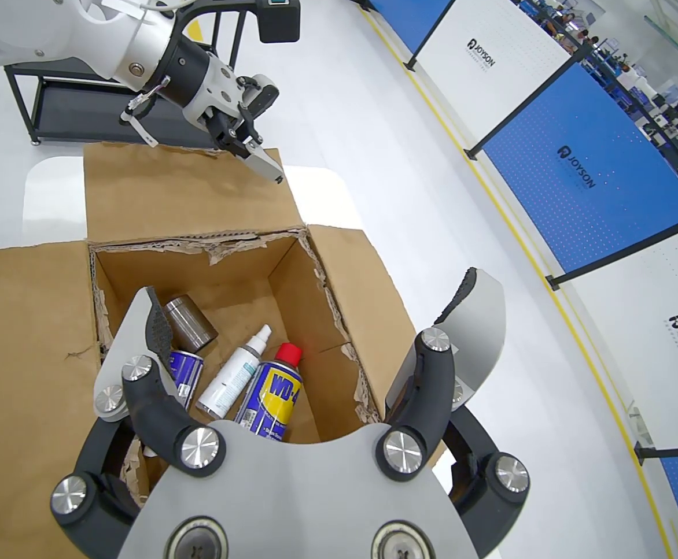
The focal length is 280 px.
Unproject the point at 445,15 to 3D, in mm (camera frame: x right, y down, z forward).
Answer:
(1130, -2766, 2749)

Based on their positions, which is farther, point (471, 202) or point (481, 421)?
point (471, 202)

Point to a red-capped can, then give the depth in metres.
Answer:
(272, 395), 0.338 metres

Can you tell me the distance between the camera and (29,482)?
146mm

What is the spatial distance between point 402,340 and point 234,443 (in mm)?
312

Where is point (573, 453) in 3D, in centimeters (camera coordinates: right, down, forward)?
(138.1, 103.1, 172.2)

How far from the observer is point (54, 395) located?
0.553ft

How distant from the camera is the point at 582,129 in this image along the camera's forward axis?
2125 millimetres

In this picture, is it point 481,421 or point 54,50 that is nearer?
point 54,50

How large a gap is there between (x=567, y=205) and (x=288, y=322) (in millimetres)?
2762

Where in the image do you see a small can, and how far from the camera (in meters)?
(183, 368), 0.316 meters

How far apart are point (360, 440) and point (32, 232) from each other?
0.49 meters

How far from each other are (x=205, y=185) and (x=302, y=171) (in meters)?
0.34

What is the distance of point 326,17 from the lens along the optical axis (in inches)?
106.99

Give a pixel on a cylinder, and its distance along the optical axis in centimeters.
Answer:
(188, 322), 33.5 centimeters

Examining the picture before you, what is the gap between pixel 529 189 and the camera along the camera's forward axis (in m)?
2.52

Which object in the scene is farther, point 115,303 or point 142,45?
point 115,303

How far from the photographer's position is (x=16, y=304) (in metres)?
0.17

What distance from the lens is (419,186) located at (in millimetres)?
2125

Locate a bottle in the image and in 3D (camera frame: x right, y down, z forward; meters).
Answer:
(236, 371), at (-0.137, 0.121, 0.351)

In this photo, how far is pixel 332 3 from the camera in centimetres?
298.1
